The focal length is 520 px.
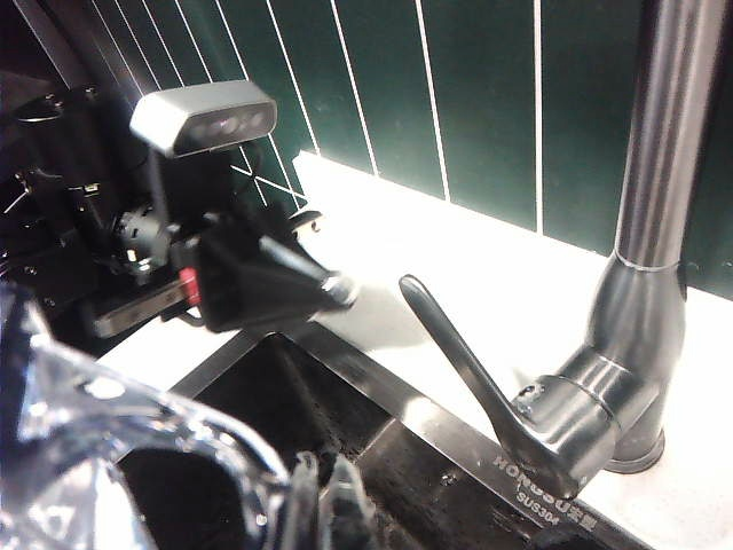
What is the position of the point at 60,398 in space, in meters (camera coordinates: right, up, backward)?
(-0.067, -0.027, -0.112)

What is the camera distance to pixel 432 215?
0.41m

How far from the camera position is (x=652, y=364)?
0.22 metres

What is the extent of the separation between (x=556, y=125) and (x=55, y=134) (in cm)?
27.3

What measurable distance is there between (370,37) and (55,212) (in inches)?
8.79

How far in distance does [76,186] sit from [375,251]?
242mm

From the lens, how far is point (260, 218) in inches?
11.48

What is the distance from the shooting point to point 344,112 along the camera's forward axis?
42.4 centimetres

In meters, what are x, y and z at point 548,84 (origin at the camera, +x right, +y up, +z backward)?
(0.092, 0.100, -0.275)

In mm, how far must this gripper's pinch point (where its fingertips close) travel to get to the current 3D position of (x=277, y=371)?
325

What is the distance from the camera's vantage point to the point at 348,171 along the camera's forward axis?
1.557 ft

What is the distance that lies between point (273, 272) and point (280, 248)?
0.02 meters

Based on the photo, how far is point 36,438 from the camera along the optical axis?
10.5 cm

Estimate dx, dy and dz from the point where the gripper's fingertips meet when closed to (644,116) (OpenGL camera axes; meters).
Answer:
(0.094, 0.086, -0.068)

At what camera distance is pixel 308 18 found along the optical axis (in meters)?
0.38

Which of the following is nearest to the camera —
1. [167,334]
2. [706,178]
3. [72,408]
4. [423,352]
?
[72,408]

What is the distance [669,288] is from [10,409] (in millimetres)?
212

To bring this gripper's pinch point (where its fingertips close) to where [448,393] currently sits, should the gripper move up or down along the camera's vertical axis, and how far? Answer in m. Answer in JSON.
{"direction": "down", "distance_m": 0.042}

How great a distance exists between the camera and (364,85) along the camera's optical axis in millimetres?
383

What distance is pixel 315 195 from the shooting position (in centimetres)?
53.6

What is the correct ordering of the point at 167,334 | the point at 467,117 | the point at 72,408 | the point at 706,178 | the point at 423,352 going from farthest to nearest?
the point at 167,334
the point at 423,352
the point at 467,117
the point at 706,178
the point at 72,408

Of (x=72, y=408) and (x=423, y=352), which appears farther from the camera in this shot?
(x=423, y=352)

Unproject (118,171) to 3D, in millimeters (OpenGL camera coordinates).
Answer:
(-150, 60, -308)

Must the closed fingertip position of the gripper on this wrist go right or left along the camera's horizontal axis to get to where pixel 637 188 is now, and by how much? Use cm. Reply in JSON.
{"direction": "right", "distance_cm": 10.0}

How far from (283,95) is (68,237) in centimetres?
23.9

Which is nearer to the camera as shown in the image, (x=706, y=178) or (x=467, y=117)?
(x=706, y=178)
